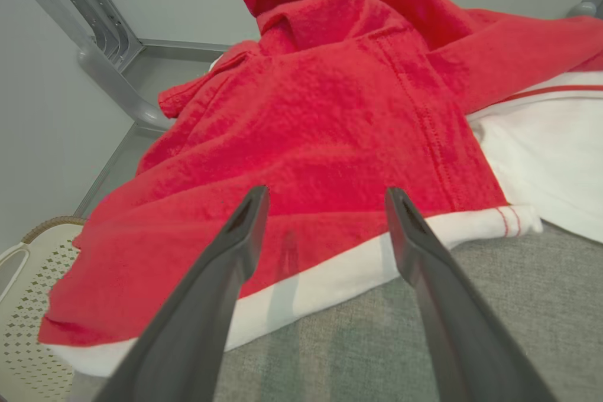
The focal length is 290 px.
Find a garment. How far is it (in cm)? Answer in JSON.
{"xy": [321, 114], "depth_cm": 17.3}
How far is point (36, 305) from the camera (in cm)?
44.0
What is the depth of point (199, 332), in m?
0.060
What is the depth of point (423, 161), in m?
0.157
